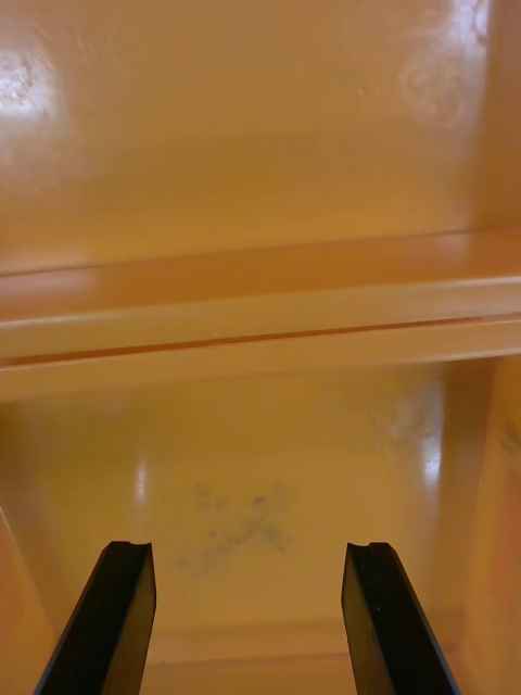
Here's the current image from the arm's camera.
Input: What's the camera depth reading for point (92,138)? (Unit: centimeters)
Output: About 18.4 cm.
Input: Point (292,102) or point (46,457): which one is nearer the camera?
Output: Point (292,102) sits closer.
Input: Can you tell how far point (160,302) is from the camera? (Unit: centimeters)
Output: I'd say 15.4 cm.
